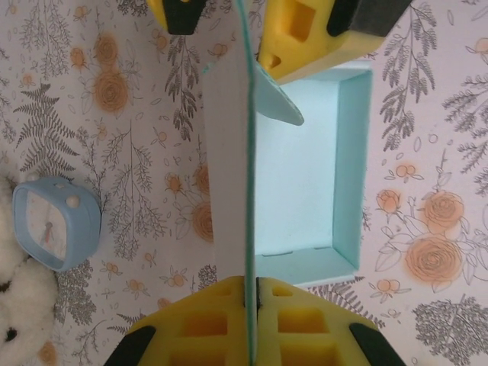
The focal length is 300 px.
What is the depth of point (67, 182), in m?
0.322
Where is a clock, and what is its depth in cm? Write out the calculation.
Pixel: (56, 213)
Endpoints: (50, 267), (61, 177)
Apparent span = √((61 − 50)² + (267 − 177)²) = 91 px
Real span ≈ 9.9 cm
Depth = focal length × real span / apparent span = 300 × 9.9 / 91 = 32.6 cm
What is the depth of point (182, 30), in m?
0.124
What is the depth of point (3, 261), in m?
0.329
